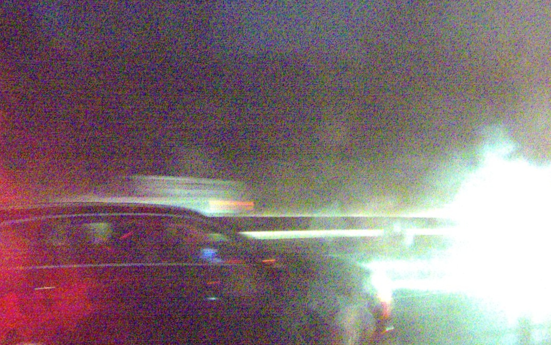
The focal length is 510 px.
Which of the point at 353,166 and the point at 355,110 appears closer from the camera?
the point at 353,166

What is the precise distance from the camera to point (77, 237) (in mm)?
3708

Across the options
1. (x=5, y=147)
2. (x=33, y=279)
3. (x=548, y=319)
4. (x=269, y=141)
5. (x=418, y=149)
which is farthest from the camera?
(x=418, y=149)

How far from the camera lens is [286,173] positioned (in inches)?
1107

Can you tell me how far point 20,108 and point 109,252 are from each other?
23665 mm

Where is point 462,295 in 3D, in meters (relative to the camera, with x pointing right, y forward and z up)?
(3.04, 8.10, -1.91)

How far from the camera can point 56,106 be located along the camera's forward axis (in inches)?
983

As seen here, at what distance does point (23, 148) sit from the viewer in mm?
24026

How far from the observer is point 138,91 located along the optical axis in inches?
1134

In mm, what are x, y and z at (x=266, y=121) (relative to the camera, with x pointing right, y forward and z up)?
(-480, 30062, 2844)

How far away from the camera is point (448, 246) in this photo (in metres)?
13.0

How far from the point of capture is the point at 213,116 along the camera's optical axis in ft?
90.6

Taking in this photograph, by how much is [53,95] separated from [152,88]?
6.21 meters

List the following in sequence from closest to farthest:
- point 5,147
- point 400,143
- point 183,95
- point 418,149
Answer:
point 5,147 → point 400,143 → point 418,149 → point 183,95

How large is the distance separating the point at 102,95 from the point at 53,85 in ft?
10.2

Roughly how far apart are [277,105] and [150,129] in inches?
287

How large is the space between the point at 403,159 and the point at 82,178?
21.4 metres

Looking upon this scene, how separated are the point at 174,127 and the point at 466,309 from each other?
22.1 metres

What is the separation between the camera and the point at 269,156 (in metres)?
30.6

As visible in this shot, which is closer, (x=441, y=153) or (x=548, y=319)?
(x=548, y=319)

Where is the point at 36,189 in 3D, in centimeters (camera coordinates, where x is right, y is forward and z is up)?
(-1057, 2275, -73)

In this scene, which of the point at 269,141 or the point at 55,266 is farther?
the point at 269,141

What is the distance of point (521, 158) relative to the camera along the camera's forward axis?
38.5 metres
